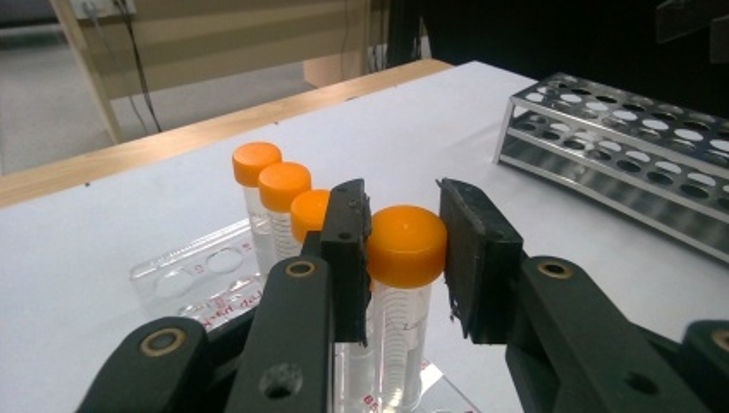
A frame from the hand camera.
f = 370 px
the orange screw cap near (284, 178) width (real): 2.0 cm
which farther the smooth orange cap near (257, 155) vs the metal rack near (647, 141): the metal rack
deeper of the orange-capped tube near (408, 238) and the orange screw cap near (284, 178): the orange screw cap
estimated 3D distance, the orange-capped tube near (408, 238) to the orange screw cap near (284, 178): 6.9 cm
